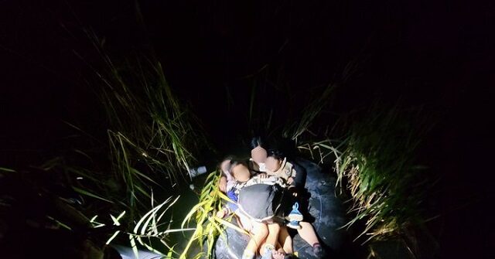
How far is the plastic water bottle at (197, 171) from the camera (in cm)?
182.0
